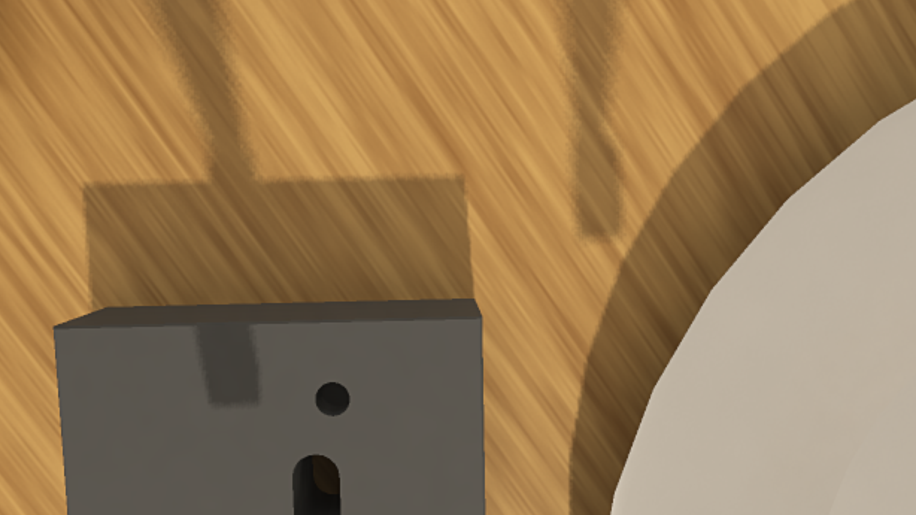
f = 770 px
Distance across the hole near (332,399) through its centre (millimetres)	7
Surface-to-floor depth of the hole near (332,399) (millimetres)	8
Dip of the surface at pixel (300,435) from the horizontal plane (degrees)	0
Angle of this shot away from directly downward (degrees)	5
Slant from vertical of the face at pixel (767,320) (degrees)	70
